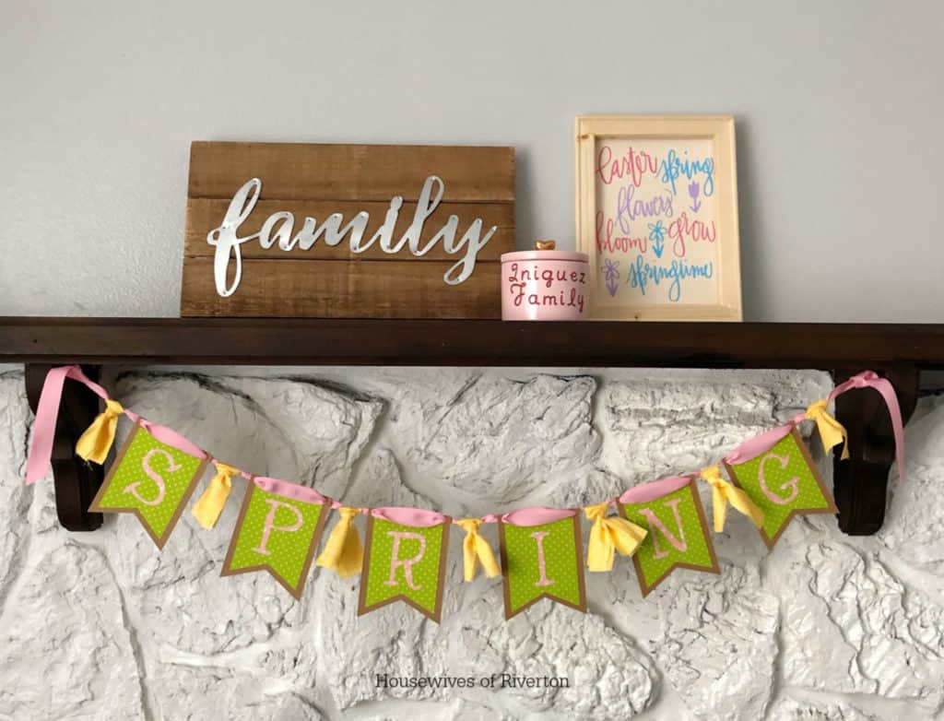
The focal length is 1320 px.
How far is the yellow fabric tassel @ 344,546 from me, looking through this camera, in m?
Approx. 1.90 m.
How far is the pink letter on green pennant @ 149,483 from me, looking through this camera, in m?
Approx. 1.89 m.
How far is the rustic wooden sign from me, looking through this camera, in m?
Approx. 2.03 m.
